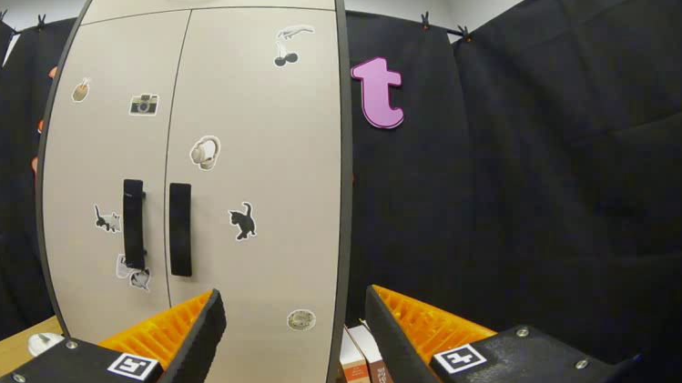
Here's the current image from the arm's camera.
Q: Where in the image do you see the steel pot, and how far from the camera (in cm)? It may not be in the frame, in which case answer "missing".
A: missing
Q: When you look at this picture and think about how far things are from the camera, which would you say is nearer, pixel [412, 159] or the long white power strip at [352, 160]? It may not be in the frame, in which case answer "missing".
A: missing
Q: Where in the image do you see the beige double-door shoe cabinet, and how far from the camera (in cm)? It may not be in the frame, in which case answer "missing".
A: [240, 124], 39.4 cm
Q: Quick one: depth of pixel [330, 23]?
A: 42.4 cm
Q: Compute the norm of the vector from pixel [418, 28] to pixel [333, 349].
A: 124.0 cm
